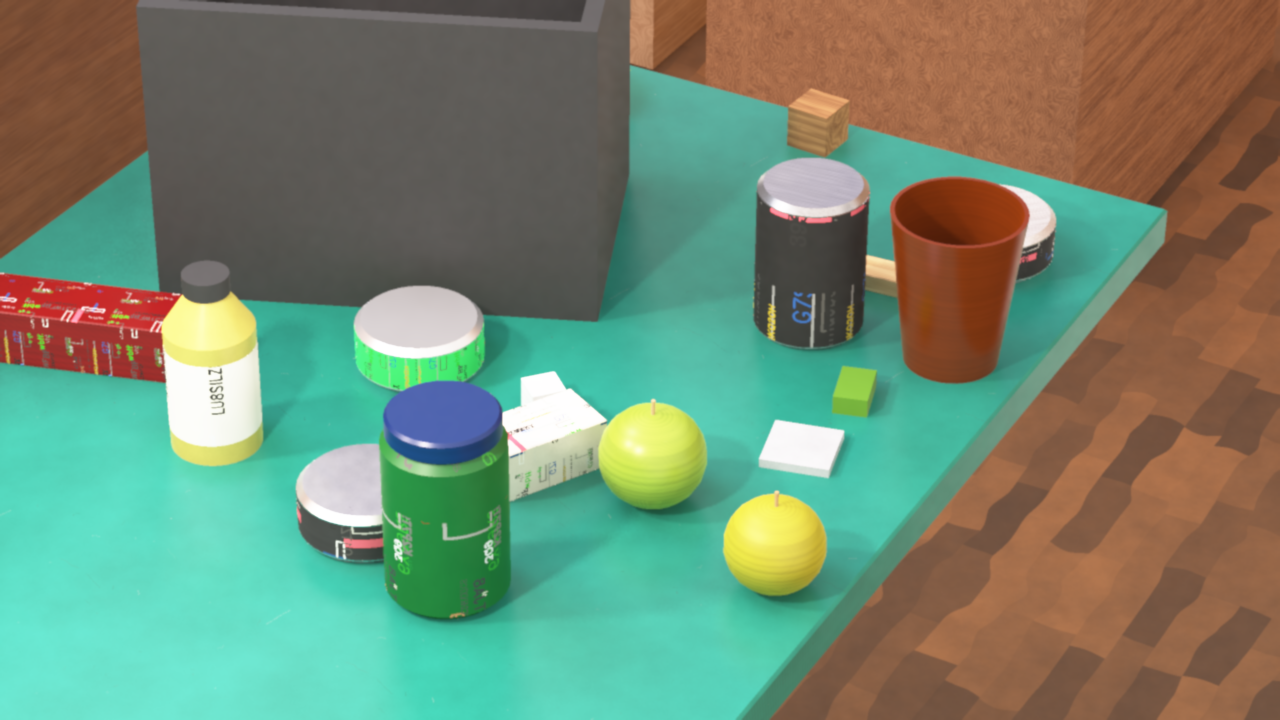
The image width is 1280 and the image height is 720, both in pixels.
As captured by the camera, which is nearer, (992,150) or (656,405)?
(656,405)

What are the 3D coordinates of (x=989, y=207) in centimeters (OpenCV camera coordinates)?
(22.9, -10.0, 229.2)

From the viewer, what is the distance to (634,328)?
2.35m

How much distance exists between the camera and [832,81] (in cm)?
405.5

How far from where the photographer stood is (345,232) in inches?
91.85

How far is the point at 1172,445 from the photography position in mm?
3812

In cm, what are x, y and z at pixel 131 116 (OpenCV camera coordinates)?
(-41.2, -19.7, 283.0)

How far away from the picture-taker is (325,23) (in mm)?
2248

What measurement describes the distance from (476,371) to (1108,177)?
1912 millimetres

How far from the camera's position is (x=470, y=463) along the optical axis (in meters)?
2.02

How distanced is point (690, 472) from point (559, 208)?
250 mm

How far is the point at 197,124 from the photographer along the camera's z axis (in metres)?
2.30

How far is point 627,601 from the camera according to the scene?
6.861ft

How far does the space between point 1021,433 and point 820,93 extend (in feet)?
4.39

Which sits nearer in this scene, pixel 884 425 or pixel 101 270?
pixel 884 425

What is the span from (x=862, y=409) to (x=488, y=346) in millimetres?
258

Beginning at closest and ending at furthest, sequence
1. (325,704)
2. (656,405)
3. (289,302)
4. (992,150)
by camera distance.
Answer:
(325,704), (656,405), (289,302), (992,150)
